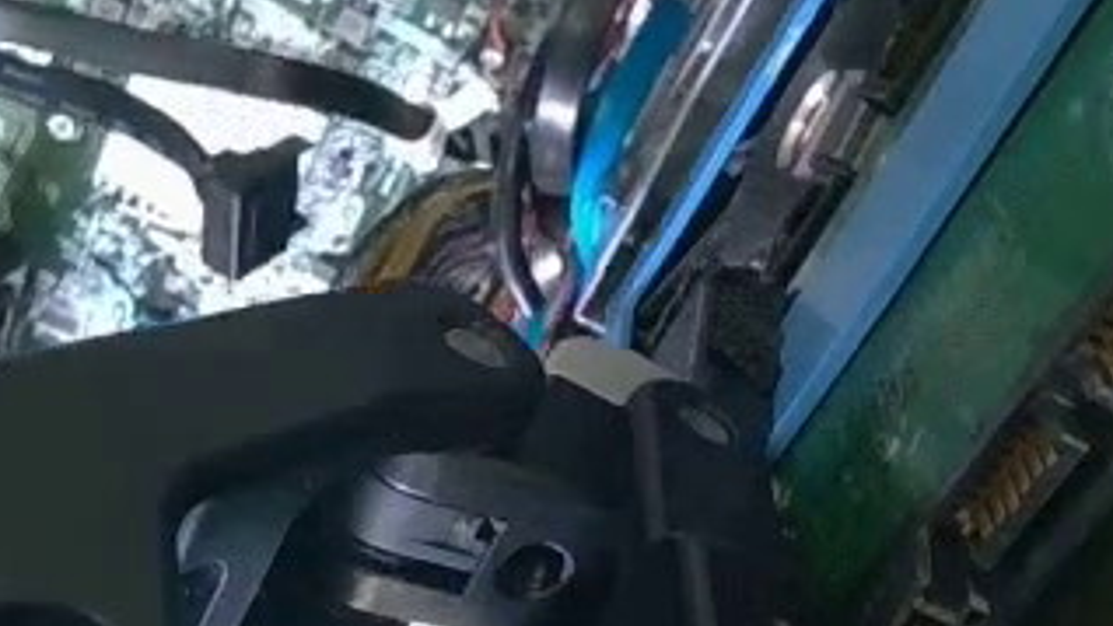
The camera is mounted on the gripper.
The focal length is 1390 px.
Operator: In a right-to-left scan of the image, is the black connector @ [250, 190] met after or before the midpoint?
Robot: after
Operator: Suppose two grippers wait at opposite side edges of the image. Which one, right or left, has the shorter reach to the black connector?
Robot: left
